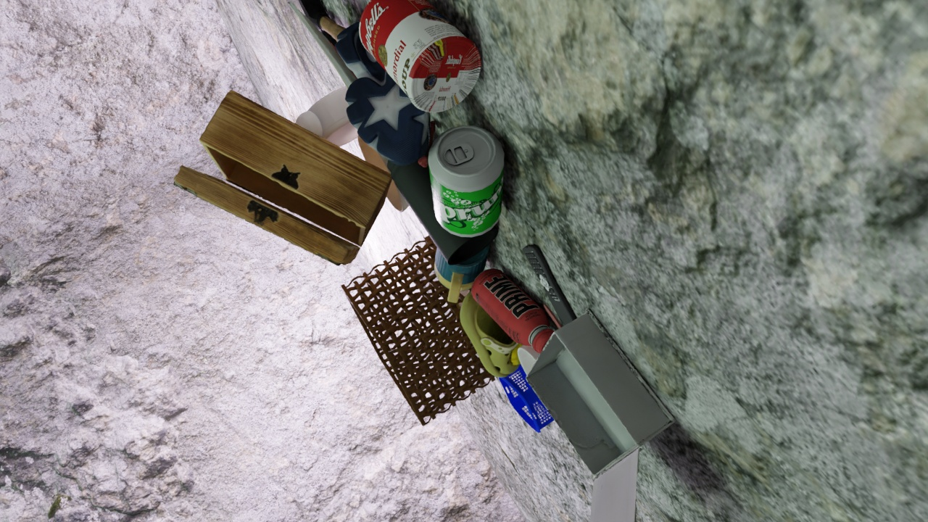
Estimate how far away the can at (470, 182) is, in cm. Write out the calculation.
Edge pixels: (465, 126), (465, 237)
Physical span across the line of sight ≈ 13.6 cm
Span in the image = 237 − 126 = 111 px
Focal length ≈ 670 px
Depth = focal length × physical span / span in the image = 670 × 13.6 / 111 = 82.1 cm
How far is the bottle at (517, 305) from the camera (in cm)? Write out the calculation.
Edge pixels: (477, 276), (547, 341)
Physical span across the line of sight ≈ 14.0 cm
Span in the image = √((547 − 477)² + (341 − 276)²) = 96 px
Depth = focal length × physical span / span in the image = 670 × 14.0 / 96 = 97.7 cm
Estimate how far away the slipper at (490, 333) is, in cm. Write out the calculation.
Edge pixels: (459, 312), (515, 370)
Physical span across the line of sight ≈ 13.8 cm
Span in the image = √((515 − 459)² + (370 − 312)²) = 81 px
Depth = focal length × physical span / span in the image = 670 × 13.8 / 81 = 114.1 cm
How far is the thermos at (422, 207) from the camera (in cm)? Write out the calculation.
Edge pixels: (389, 161), (466, 261)
Physical span across the line of sight ≈ 18.5 cm
Span in the image = √((466 − 389)² + (261 − 161)²) = 126 px
Depth = focal length × physical span / span in the image = 670 × 18.5 / 126 = 98.4 cm
